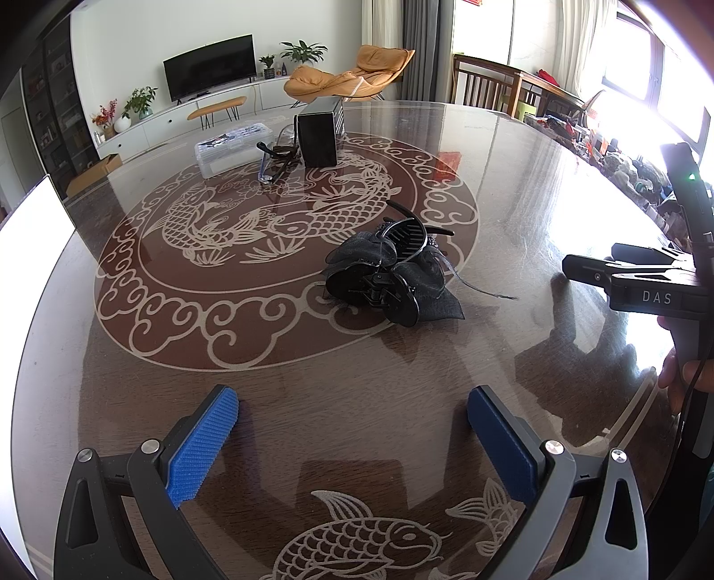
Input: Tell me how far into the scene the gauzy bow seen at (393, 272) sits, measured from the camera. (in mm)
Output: It's 120 mm away.
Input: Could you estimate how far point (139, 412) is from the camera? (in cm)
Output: Roughly 11 cm from the viewpoint.
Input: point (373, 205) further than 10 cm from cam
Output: yep
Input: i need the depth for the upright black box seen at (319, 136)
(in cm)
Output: Its depth is about 22 cm.
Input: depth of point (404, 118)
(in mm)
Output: 375 mm.
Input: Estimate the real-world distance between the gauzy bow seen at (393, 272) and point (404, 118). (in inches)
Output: Roughly 16 in in a straight line.
